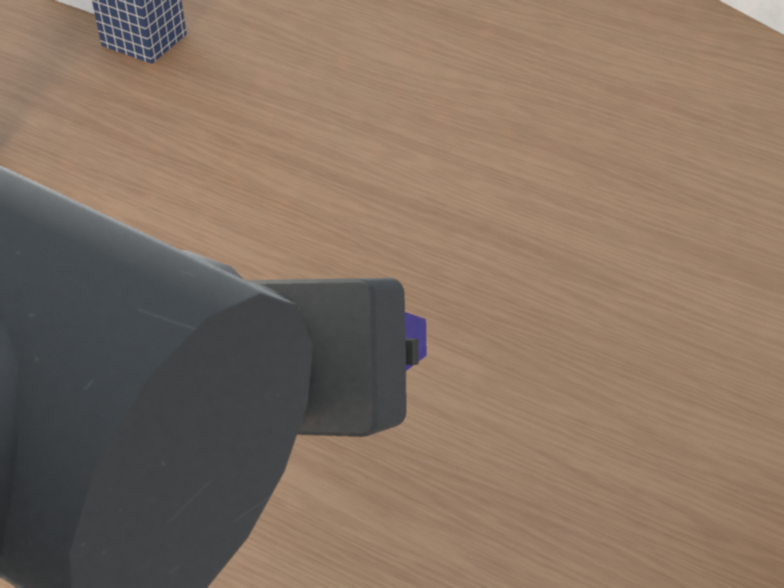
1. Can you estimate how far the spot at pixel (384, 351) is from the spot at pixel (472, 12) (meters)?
Approx. 2.20 m.
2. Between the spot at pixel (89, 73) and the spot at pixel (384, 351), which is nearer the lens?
The spot at pixel (384, 351).
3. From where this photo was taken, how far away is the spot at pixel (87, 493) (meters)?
Approx. 0.28 m.
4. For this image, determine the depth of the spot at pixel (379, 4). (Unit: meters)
Approx. 2.58 m.
